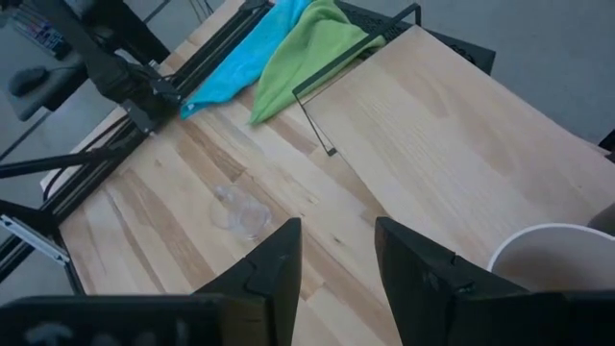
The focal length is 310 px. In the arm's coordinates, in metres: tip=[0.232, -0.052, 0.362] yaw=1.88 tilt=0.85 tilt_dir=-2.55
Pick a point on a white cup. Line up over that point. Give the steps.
White cup: at (557, 259)
Where the gripper would land: (399, 299)
Gap right in the picture ≈ 0.114 m
Gap up in the picture ≈ 0.008 m
Picture right, in the arm's axes = (cos(yaw), sin(yaw)) = (cos(1.88), sin(1.88)) = (-0.304, 0.953)
Picture up, in the arm's axes = (-sin(yaw), cos(yaw)) = (-0.953, -0.304)
Move = gap right · picture right + gap up · picture up = 0.114 · (-0.304, 0.953) + 0.008 · (-0.953, -0.304) = (-0.042, 0.106) m
Goal = tip + move = (0.232, -0.052) + (-0.042, 0.106) = (0.190, 0.054) m
Distance to move = √((-0.042)² + 0.106²) = 0.114 m
Lined up already (within 0.02 m)? 0.114 ≥ 0.02, so no
